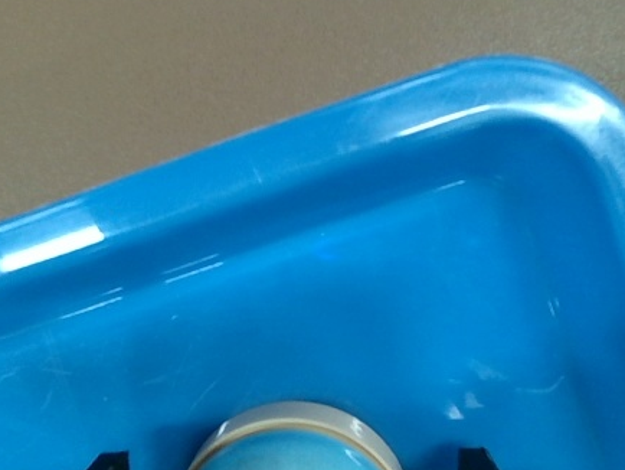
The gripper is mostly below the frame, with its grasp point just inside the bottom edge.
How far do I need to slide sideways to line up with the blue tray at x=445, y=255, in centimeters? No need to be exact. My estimate is 4 centimetres right.
